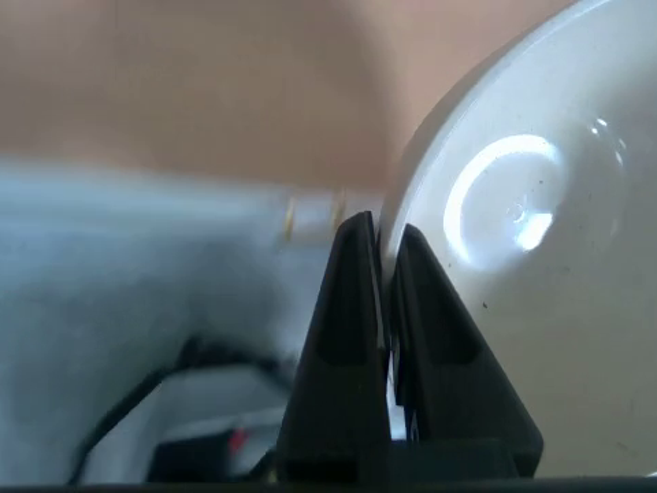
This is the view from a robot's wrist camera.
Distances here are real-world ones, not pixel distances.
As the crow flies, pixel x=123, y=384 to pixel x=0, y=321 is 9.4 inches.
Measured point to point, pixel x=288, y=329 and pixel x=40, y=407 are 19.5 inches apart.
Checking pixel x=288, y=329 against pixel x=0, y=321, the one with less depth is pixel x=0, y=321.
In this image, the depth of pixel x=40, y=407 is roughly 32.4 inches.
The segment joining pixel x=51, y=388 and pixel x=86, y=315 has a length of 5.7 inches.
Along the camera's viewing axis, pixel x=70, y=386 is 33.2 inches out.
The camera's distance to pixel x=123, y=384 comes out to 34.8 inches.
